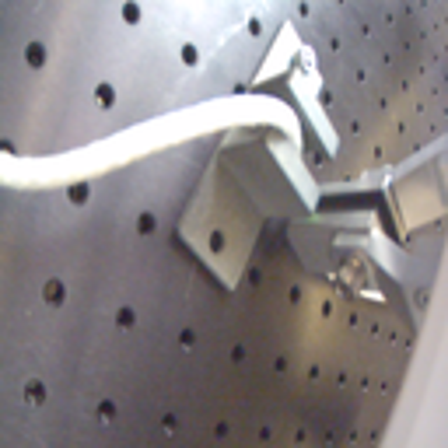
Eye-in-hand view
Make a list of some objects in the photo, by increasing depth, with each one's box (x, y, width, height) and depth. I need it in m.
- white cable: [0, 94, 301, 95], 0.089 m
- metal bracket: [178, 21, 162, 269], 0.131 m

